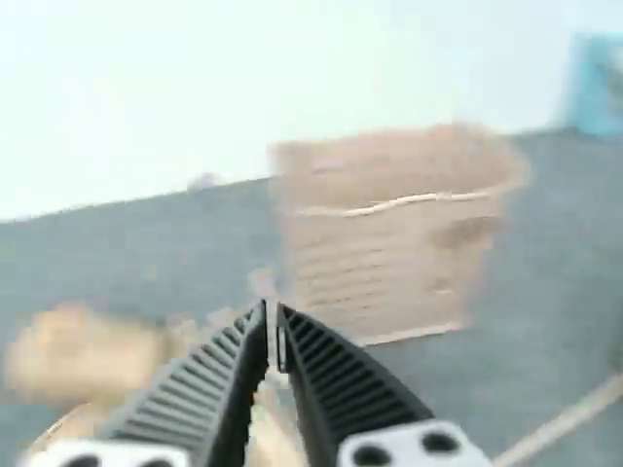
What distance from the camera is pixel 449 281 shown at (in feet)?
1.16

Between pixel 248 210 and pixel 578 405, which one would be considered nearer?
pixel 578 405

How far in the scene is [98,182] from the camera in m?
0.56

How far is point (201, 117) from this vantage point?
0.53 m

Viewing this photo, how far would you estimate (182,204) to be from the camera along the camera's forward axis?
53.6 cm

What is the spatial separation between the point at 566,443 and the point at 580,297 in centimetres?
13.9

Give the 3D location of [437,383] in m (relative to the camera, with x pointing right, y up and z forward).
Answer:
(0.100, -0.116, 0.345)

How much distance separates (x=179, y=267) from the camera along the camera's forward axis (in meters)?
0.47

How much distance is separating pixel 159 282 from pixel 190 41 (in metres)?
0.26

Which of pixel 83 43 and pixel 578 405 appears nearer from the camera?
pixel 578 405

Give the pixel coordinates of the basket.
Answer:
(389, 242)

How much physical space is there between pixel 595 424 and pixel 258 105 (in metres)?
0.46

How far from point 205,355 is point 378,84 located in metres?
0.52

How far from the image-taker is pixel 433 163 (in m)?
0.43

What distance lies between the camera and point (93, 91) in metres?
0.49

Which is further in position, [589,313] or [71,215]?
[71,215]

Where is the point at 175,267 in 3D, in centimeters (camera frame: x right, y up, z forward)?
(-14.2, -3.3, 46.5)

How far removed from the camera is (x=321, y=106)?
0.56 meters
